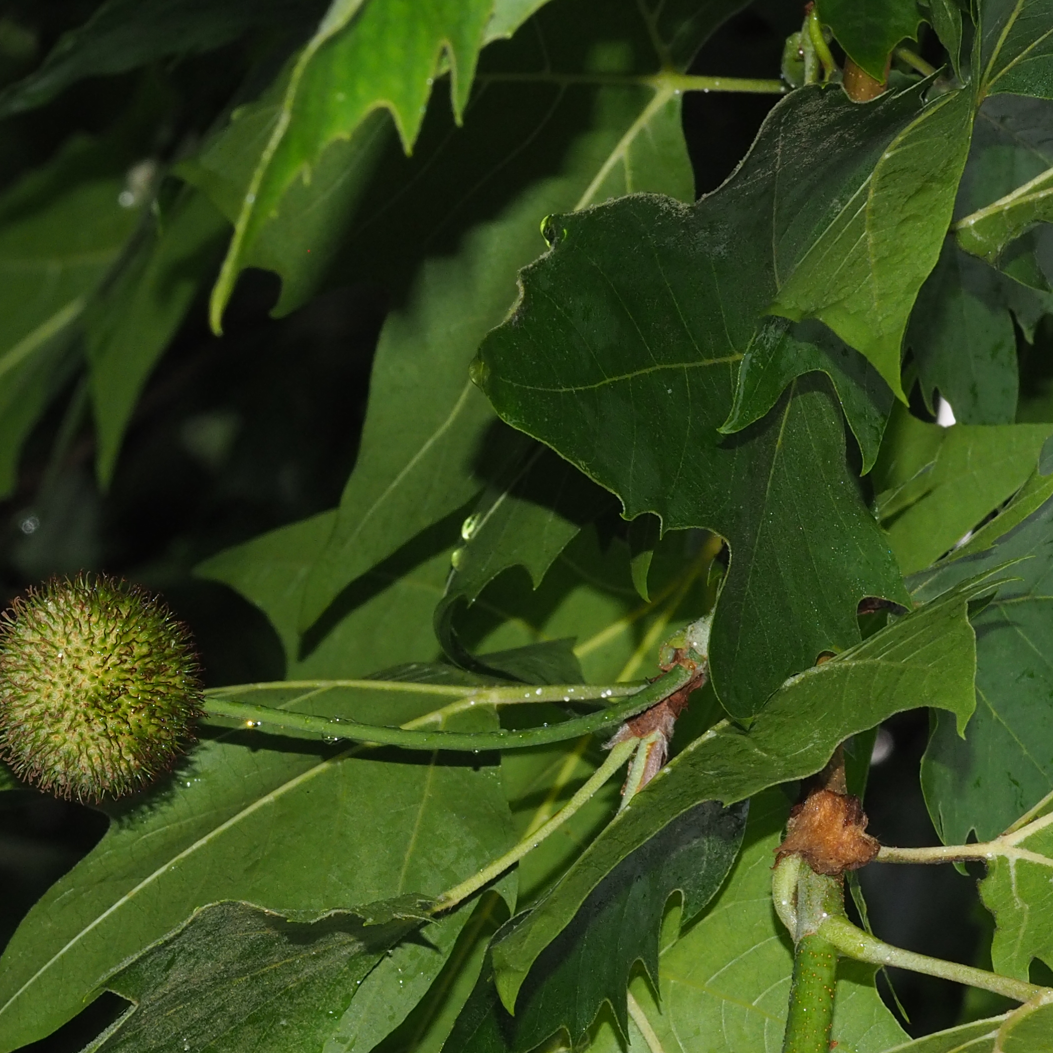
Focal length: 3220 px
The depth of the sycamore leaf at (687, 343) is 39 cm.
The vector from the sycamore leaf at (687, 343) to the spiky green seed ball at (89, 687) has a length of 8 cm.
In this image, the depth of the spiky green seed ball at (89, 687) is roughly 40 cm.
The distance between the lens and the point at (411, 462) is 45 cm.
